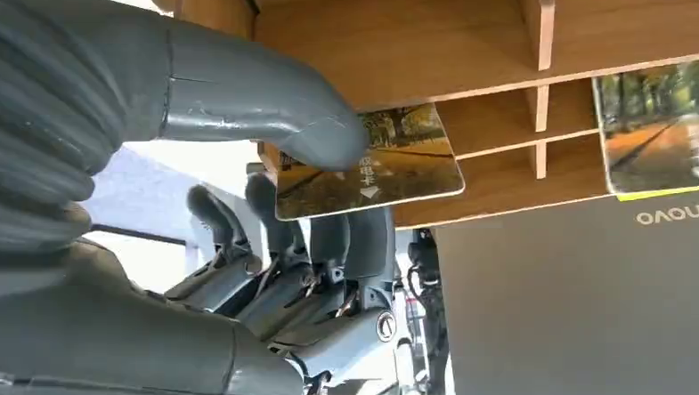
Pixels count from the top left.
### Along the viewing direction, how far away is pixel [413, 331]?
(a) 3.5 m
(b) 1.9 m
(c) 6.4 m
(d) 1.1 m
(b) 1.9 m

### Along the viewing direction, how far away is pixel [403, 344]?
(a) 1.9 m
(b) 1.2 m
(a) 1.9 m

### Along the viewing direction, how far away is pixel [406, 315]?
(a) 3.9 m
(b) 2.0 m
(b) 2.0 m

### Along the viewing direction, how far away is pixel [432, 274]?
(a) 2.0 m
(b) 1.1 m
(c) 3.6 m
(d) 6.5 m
(a) 2.0 m

